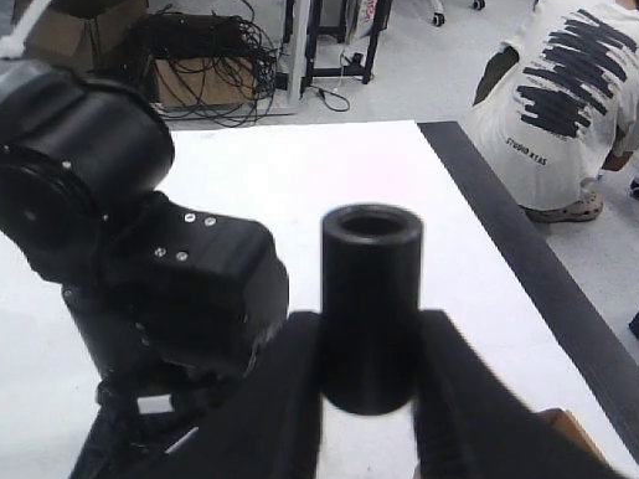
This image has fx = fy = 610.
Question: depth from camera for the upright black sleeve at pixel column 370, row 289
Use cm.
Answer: 10.0 cm

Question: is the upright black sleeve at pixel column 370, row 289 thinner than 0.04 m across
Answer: yes

